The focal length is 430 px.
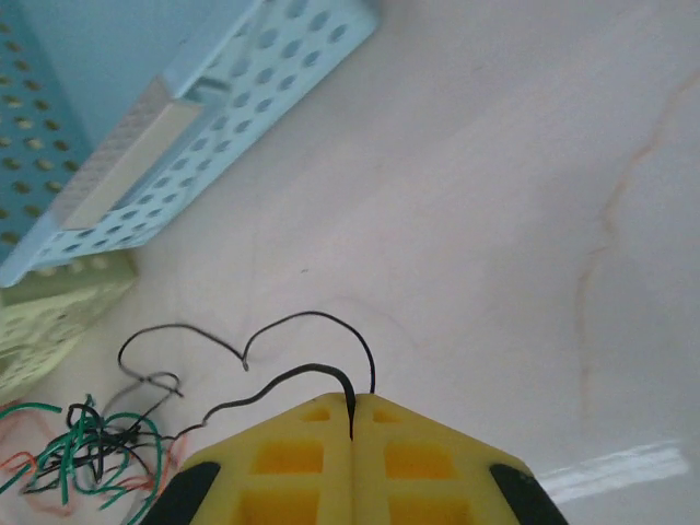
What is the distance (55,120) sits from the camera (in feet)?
0.856

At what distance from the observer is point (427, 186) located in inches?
7.17

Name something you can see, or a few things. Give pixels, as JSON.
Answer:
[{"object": "thin black cable", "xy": [273, 383]}]

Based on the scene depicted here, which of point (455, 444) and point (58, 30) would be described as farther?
point (58, 30)

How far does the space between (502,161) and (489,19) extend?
5.4cm

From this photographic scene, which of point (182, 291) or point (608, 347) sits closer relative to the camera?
point (608, 347)

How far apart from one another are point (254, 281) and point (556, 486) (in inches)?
6.61

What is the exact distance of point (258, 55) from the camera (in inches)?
5.89

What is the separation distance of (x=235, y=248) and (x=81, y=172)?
0.299ft

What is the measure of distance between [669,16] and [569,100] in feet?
0.117

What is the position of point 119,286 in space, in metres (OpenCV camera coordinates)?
(-0.141, 0.014, 0.264)

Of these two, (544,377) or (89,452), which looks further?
(89,452)

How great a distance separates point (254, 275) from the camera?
0.757ft

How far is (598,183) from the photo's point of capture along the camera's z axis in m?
0.153

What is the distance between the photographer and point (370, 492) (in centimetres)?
5.7

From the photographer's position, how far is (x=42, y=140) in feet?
0.814

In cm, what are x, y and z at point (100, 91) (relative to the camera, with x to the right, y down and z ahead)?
(-15.3, -10.6, 26.3)

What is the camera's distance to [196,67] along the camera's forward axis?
126mm
